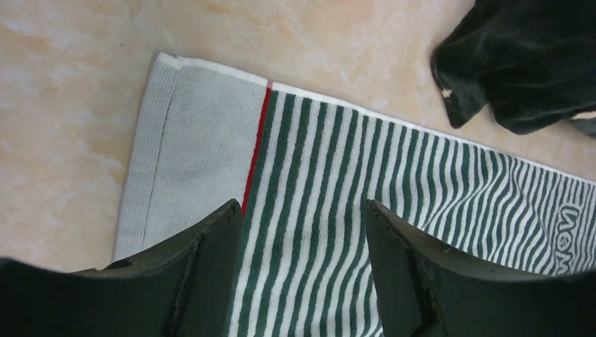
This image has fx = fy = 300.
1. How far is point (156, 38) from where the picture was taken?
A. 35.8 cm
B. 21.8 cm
B
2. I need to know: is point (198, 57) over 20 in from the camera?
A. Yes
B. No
B
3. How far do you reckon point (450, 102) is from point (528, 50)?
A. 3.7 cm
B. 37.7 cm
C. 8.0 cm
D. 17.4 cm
C
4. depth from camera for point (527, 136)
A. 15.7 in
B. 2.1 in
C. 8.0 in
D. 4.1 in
A
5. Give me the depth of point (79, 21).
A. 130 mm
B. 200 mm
B
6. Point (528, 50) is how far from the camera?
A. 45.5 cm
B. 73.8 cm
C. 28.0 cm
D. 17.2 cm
C
